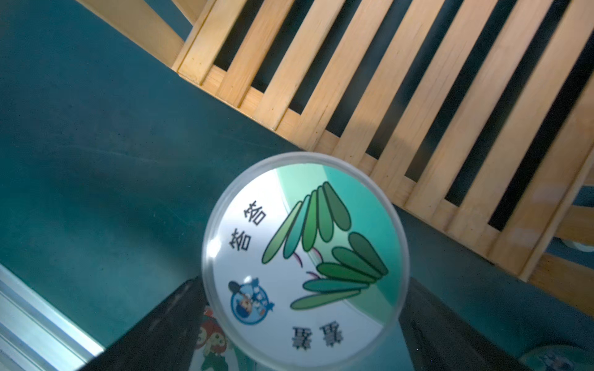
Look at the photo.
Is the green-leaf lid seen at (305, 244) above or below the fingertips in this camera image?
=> above
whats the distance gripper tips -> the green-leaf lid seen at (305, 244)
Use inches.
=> 1.1
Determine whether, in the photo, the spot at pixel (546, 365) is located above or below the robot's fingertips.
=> below
